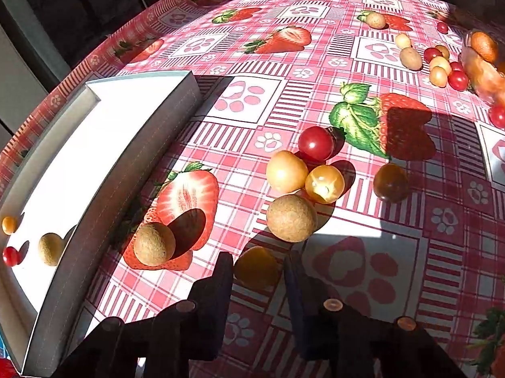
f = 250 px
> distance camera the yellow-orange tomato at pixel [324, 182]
12.6 cm
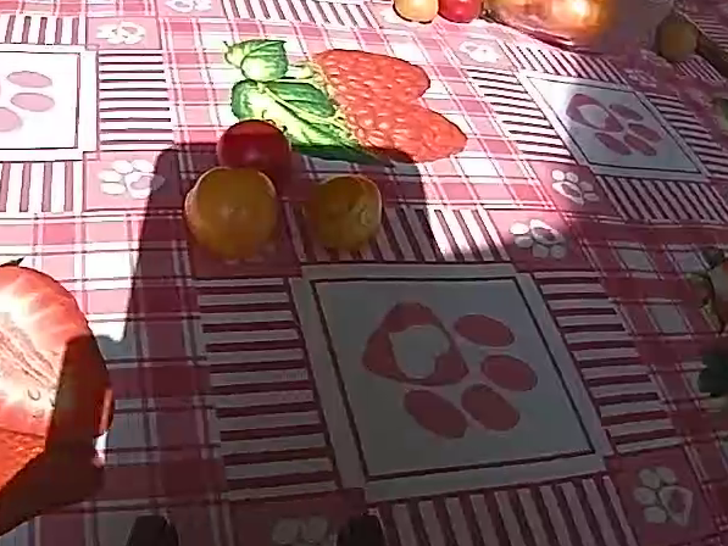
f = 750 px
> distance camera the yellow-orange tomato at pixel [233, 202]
18.8 cm
